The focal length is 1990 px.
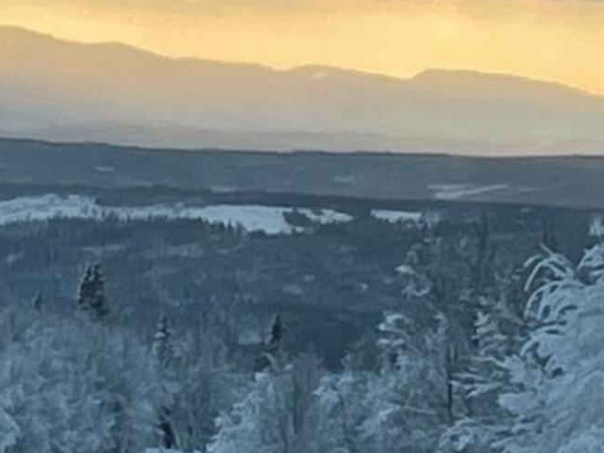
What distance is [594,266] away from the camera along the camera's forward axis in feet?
85.8

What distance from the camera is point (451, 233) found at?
51.1 meters

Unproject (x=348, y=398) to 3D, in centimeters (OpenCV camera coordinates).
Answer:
(149, 551, 6389)

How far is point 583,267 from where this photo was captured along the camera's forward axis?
26.6 m

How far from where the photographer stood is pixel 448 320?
4732 centimetres

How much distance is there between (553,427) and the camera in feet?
83.2

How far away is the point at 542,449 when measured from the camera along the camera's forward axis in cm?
2558

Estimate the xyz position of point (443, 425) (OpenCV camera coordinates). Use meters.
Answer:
(3.31, 4.67, 46.51)

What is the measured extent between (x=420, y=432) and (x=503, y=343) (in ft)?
22.9

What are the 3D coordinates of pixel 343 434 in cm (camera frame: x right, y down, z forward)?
(131, 652, 6251)

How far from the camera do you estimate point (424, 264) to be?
1973 inches

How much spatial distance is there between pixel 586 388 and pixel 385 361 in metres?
31.6

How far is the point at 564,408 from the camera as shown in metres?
24.5

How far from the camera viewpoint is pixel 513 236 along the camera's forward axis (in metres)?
51.3
